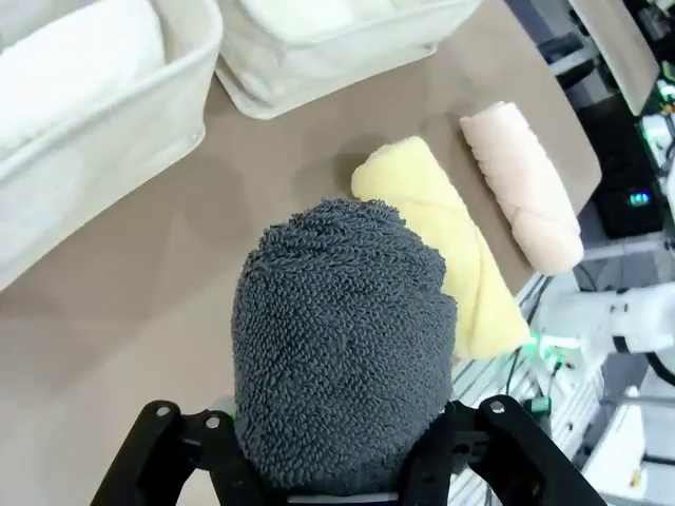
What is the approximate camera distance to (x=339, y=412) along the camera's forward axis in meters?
0.086

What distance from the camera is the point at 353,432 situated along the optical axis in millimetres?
84

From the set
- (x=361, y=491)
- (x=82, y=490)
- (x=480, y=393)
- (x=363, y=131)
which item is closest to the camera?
(x=361, y=491)

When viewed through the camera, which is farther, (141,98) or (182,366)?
(182,366)

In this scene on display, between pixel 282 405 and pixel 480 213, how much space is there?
0.403 m

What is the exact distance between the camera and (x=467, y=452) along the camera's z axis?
95 millimetres

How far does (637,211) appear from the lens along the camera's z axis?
1643mm

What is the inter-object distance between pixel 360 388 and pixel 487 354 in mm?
287

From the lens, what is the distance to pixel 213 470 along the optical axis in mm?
79

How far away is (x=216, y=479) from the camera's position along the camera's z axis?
0.077 m

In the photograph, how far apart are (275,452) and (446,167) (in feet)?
1.301

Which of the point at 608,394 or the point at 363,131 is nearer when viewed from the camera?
the point at 363,131

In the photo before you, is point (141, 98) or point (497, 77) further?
point (497, 77)

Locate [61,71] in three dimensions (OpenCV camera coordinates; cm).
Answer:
(-19.4, -13.2, 19.6)

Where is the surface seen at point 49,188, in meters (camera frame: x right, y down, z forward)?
(-0.164, -0.040, 0.172)

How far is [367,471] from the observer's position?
0.272 feet

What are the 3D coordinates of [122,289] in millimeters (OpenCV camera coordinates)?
(-168, 24, 269)

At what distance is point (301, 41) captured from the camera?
23.1 centimetres

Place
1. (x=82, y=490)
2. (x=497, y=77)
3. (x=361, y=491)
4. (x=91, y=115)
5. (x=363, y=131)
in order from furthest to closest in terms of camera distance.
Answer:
(x=497, y=77) > (x=363, y=131) > (x=82, y=490) > (x=91, y=115) > (x=361, y=491)

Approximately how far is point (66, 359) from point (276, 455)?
0.255m

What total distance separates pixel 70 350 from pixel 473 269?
342 mm

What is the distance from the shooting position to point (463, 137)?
0.441 meters

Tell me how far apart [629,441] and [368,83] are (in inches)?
41.93
